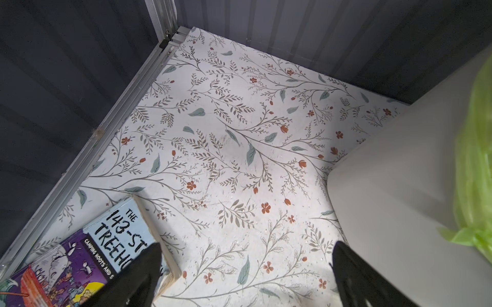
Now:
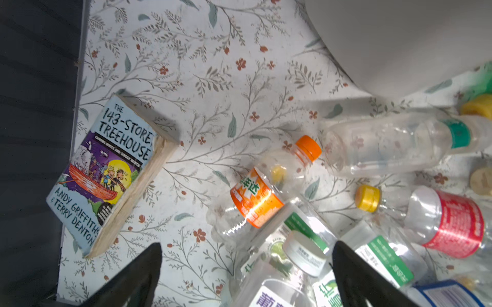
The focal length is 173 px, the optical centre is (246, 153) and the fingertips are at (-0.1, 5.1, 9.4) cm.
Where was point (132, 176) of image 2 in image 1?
out of view
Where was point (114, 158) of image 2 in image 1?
[98, 280]
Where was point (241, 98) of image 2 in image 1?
[259, 242]
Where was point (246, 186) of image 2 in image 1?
out of view
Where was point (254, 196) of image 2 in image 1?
out of view
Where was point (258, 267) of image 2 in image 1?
out of view
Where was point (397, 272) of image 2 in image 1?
out of view
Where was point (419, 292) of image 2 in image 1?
out of view
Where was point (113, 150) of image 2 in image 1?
[101, 268]
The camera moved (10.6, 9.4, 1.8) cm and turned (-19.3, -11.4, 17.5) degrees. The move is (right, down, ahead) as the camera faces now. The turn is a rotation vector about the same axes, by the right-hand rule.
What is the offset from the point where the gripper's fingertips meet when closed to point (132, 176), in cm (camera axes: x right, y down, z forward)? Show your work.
Match in image 1: out of view, so can't triangulate
Depth ≈ 24.5 cm
Right of the camera ≈ -16.1 cm
Down from the camera ≈ 3.0 cm
Offset = (right, down, depth) − fingertips = (-16.1, 3.0, 24.5) − (-0.1, 5.1, 9.4) = (-16.0, -2.1, 15.1) cm
Between the fingers? no
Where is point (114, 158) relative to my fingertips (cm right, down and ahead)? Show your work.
Match in image 1: (98, 280)
Lens distortion: small
Corrected for the turn = (98, 280) rotated by (19.3, 11.4, -17.5) degrees = (192, 221)
Parallax in x = 192 − 114 = 78 px
Pixels from centre = 192 − 246 = -54 px
Depth = (focal length × move right − pixels from centre × move ahead) / parallax = (173 × 10.6 − (-54) × 1.8) / 78 = (1833.8 − (-97.2)) / 78 = 1931 / 78 = 24.8 cm
Right of the camera = (x − centre x) × depth / focal length = (114 − 246) × 24.8 / 173 = -18.9 cm
Down from the camera = (y − centre y) × depth / focal length = (158 − 153) × 24.8 / 173 = 0.7 cm
Offset = (right, down, depth) − fingertips = (-18.9, 0.7, 24.8) − (-0.1, 5.1, 9.4) = (-18.8, -4.4, 15.4) cm
Between the fingers? no
